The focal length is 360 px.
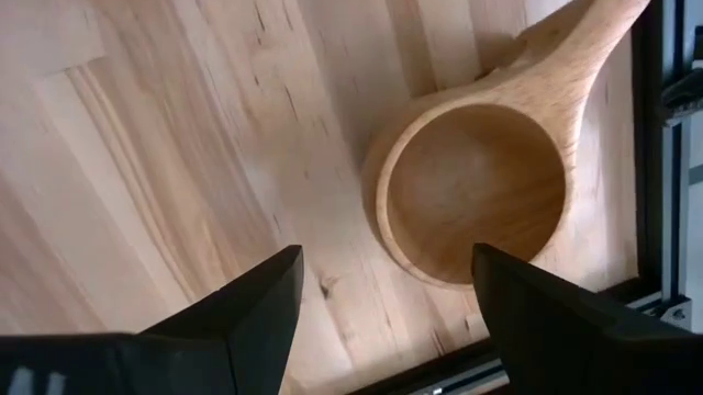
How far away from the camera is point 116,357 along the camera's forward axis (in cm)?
3.5

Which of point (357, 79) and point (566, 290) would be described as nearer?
point (566, 290)

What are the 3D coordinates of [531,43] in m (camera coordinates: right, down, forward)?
(0.084, -0.075, 0.172)

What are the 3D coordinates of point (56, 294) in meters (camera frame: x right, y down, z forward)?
(-0.173, 0.056, 0.201)

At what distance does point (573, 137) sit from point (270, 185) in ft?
0.503

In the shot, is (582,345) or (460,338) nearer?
(582,345)

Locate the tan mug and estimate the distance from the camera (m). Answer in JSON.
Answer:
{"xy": [472, 192], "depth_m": 0.205}

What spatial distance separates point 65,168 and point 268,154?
10.3cm

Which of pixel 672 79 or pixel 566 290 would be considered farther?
pixel 672 79

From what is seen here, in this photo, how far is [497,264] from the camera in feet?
0.293

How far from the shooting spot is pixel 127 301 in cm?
21.0

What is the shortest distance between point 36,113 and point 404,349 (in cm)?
26.1

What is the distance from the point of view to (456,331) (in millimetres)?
265

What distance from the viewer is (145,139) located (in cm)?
18.5

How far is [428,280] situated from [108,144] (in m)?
0.175

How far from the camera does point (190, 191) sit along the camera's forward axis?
0.647 feet

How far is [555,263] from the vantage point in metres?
0.259

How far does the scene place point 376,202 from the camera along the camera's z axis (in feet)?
0.498
